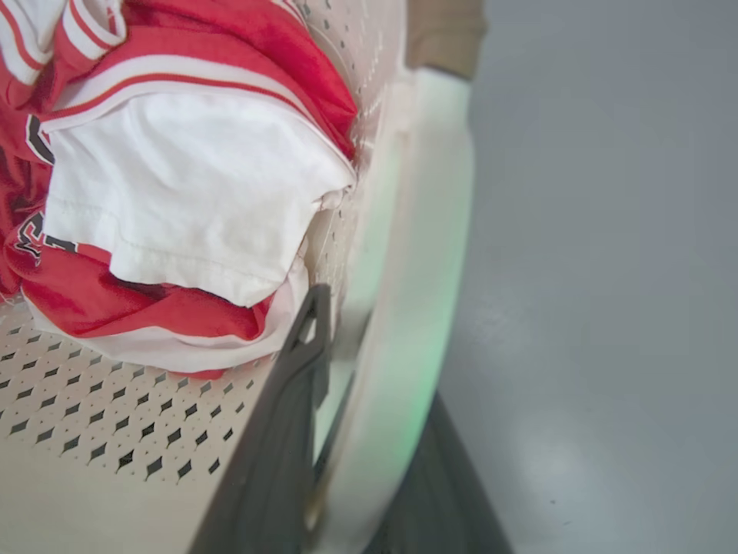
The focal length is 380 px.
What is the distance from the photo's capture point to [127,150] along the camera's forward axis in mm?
165

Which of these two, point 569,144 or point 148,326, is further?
point 569,144

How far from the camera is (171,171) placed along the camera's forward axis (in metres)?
0.168

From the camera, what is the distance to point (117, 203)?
0.171 metres

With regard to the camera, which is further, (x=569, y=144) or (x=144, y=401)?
(x=569, y=144)

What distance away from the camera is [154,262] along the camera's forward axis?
0.175 meters

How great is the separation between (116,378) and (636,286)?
1.228 feet

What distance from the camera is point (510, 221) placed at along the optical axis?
1.112 feet

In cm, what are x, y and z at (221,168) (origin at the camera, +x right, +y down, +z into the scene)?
(-6.8, -5.0, 16.9)

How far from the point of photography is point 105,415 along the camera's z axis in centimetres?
18.8

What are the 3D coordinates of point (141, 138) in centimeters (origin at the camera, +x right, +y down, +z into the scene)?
(-10.4, -6.3, 16.3)

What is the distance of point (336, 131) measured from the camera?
17.7cm

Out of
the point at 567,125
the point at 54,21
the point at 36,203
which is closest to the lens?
the point at 54,21

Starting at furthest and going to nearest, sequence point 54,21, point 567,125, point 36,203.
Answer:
1. point 567,125
2. point 36,203
3. point 54,21

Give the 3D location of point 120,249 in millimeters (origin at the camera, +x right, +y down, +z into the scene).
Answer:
(-119, -13, 172)

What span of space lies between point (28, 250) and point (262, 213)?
138mm

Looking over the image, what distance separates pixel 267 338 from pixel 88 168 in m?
0.118

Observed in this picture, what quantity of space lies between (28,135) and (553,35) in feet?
1.148

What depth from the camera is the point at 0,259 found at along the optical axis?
0.195 m

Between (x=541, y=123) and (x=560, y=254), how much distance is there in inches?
4.39

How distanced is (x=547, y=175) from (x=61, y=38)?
13.10 inches

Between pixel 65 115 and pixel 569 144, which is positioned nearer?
pixel 65 115

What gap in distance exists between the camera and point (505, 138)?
1.048ft
